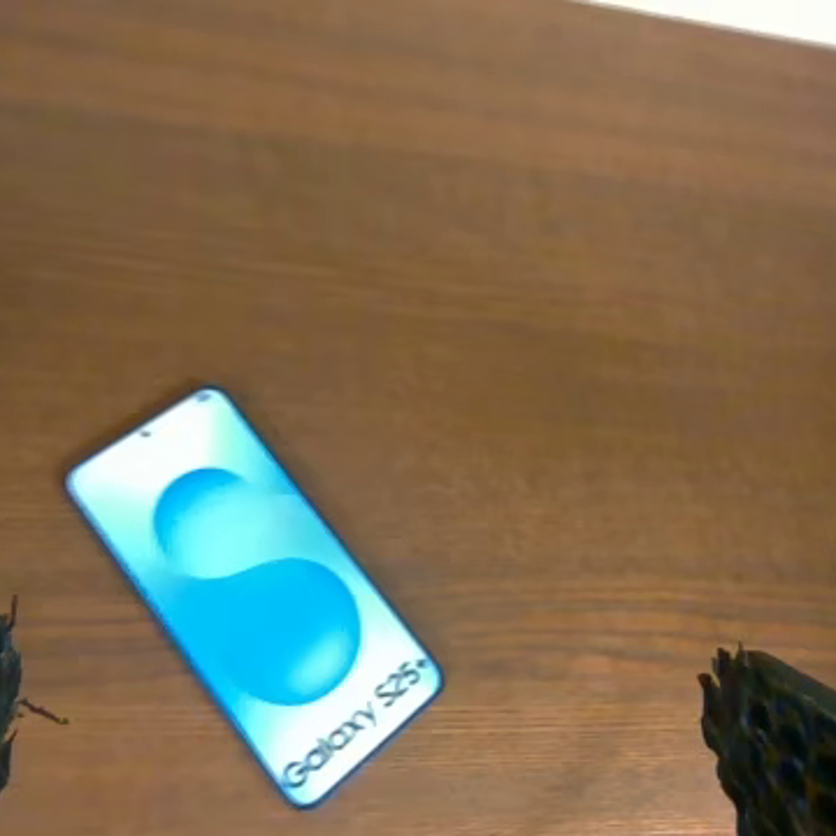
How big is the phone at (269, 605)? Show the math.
Real size ≈ 15.6 cm
Edges: (141, 428), (374, 749)
Size in pixels = √((374 − 141)² + (749 − 428)²) = 397 px
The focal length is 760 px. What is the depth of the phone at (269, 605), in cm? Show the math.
Distance from the camera = focal length × real size / size in pixels = 760 × 15.6 / 397 = 29.9 cm
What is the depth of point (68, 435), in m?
0.311
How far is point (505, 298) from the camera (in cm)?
38.5
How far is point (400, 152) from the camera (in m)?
0.410
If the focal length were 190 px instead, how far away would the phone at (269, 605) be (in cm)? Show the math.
Distance from the camera = focal length × real size / size in pixels = 190 × 15.6 / 397 = 7.5 cm
